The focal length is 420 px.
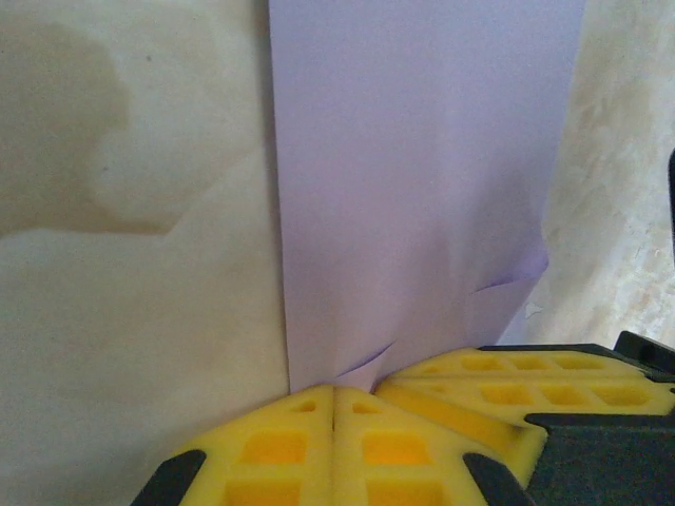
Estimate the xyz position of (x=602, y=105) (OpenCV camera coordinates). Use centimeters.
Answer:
(9.0, -5.0, 13.5)

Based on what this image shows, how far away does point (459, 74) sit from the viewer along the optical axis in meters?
0.09

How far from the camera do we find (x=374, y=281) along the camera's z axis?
0.300 ft

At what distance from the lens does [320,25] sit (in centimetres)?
6.4

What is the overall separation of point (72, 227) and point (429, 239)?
0.241 feet

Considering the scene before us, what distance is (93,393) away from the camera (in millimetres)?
60

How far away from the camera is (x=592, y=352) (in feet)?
0.37

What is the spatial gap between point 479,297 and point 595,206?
7.5 cm

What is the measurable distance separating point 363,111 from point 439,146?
0.02 meters

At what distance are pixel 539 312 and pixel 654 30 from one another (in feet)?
0.35

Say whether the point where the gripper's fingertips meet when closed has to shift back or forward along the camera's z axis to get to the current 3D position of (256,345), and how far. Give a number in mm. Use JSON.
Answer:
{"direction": "back", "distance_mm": 17}

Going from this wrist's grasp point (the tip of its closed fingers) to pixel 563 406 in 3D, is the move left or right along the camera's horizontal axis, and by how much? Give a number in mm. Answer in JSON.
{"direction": "right", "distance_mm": 47}

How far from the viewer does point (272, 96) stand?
0.206 ft

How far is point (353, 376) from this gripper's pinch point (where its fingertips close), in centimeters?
0.8

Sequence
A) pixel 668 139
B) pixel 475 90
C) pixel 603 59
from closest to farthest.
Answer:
pixel 475 90, pixel 603 59, pixel 668 139

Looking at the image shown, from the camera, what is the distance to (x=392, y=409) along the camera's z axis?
0.256 ft

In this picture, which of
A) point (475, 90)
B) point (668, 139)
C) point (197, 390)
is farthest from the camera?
point (668, 139)

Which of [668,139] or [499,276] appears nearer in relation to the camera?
[499,276]

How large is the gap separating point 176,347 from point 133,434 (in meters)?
0.02

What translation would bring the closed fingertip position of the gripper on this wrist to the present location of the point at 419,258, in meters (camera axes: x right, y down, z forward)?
(0.020, -0.034, 0.005)

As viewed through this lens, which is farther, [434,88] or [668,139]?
[668,139]

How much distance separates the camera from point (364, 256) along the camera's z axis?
0.285 feet

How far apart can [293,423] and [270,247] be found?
31mm

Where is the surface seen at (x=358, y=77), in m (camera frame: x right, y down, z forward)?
(0.005, -0.031, 0.071)

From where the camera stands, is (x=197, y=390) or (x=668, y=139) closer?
(x=197, y=390)

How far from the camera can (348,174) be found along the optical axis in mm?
77

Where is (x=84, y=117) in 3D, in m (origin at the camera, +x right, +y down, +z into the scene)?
(-0.029, -0.017, 0.049)
